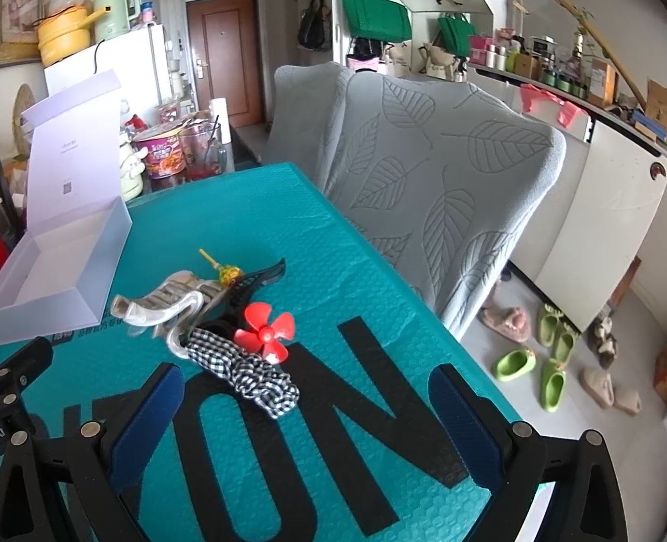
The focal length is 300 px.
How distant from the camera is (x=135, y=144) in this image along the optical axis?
19.05 inches

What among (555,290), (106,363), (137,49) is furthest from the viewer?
(555,290)

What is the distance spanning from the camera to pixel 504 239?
34.7cm

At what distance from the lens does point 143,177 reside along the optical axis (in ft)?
1.798

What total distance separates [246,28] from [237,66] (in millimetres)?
559

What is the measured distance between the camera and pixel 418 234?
45.3 centimetres

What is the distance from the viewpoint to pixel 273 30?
2.495m

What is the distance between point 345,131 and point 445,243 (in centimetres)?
30.5

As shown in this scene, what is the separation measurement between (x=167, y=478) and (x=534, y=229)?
1.572 meters

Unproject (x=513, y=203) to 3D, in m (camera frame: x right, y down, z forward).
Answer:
(0.231, -0.086, 0.323)

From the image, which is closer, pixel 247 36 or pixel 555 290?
pixel 555 290

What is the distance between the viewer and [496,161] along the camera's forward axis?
0.343m

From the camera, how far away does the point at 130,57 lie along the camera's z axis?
67.1 centimetres

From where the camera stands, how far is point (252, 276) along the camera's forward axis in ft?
0.937

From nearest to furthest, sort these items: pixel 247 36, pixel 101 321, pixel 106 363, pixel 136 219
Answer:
pixel 106 363, pixel 101 321, pixel 136 219, pixel 247 36

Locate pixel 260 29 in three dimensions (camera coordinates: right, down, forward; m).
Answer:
(-0.795, -2.949, 2.650)

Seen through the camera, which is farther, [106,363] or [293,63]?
[293,63]

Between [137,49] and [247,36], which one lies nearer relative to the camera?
[137,49]

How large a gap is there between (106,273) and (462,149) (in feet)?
1.701

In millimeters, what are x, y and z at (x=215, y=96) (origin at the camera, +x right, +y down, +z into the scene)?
(-1471, -2278, 3145)

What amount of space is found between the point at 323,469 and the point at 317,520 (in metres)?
0.038

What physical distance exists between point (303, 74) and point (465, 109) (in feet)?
2.146

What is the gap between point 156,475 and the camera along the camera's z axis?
0.492ft
